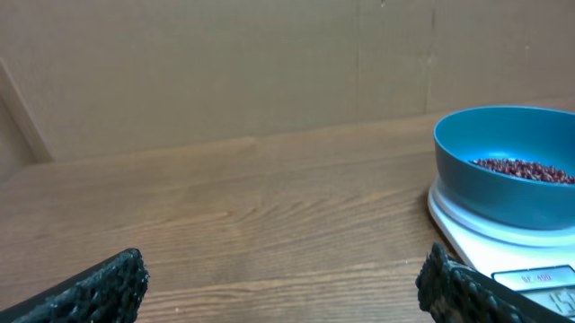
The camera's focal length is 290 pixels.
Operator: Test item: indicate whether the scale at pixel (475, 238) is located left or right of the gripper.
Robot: right
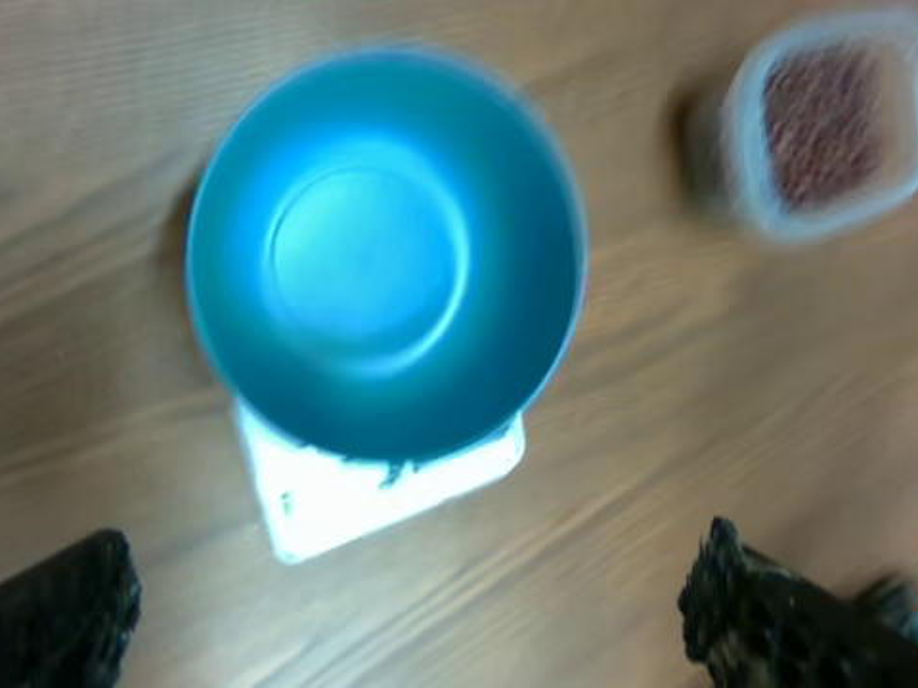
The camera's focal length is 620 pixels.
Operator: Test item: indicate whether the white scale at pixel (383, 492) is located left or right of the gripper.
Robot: left
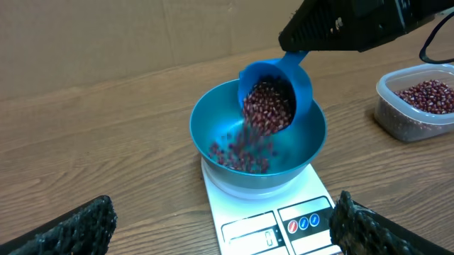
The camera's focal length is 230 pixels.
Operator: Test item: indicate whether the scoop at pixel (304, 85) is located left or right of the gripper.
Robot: right
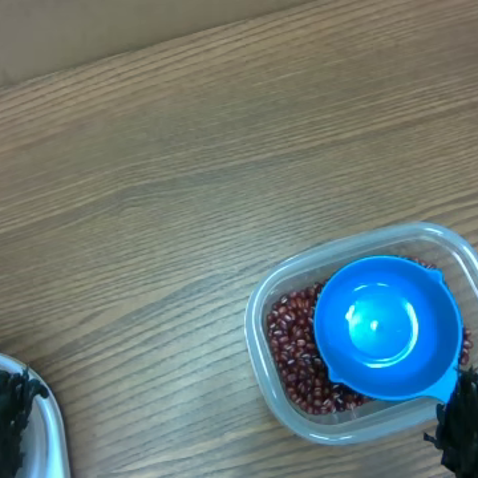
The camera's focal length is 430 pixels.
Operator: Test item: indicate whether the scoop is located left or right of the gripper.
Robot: right
